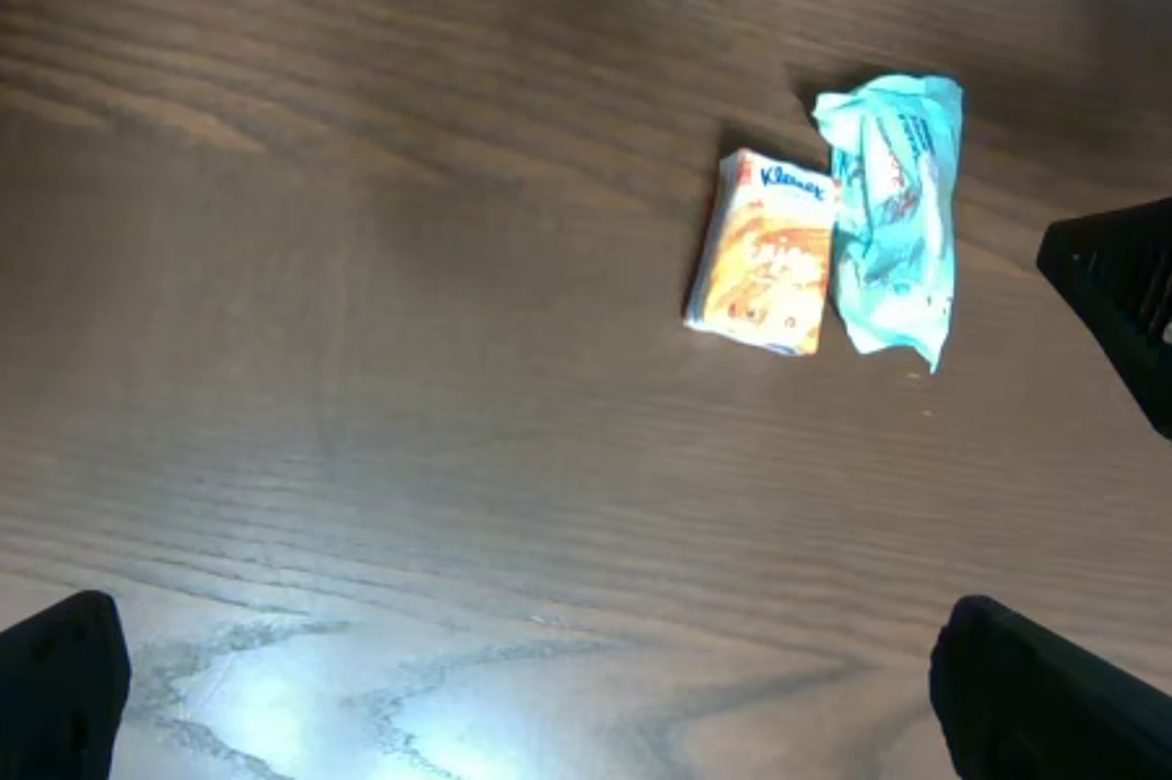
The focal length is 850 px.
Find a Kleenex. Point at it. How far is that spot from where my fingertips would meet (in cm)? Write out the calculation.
Where the fingertips would meet: at (521, 643), depth ≈ 9.5 cm
Kleenex: at (767, 253), depth ≈ 33.3 cm
Ahead = object depth − fingertip depth = 33.3 − 9.5 = 23.8 cm
Right of the fingertips ≈ 9.5 cm
Down from the fingertips ≈ -7.0 cm
Distance = √(ahead² + right² + down²) = √(23.8² + 9.5² + (-7.0)²) = 26.6 cm
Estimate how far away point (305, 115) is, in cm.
34.4
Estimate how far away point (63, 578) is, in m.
0.32
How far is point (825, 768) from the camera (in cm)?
36.0
